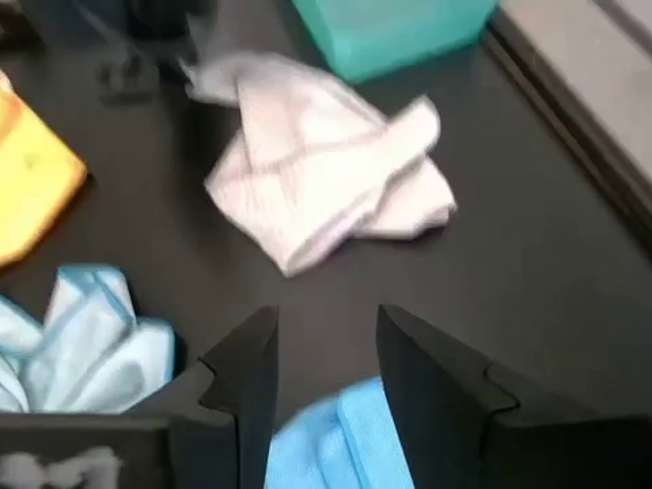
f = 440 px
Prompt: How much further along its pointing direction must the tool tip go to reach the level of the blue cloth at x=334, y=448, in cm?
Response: Roughly 14.1 cm.

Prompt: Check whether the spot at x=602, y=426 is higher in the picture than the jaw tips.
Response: No.

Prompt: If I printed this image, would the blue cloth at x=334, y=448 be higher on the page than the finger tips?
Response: No.

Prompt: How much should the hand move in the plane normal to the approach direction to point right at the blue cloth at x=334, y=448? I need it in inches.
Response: The in-plane displacement from the gripper axis to the blue cloth at x=334, y=448 amounts to 1.0 in to the right and 7.2 in down.

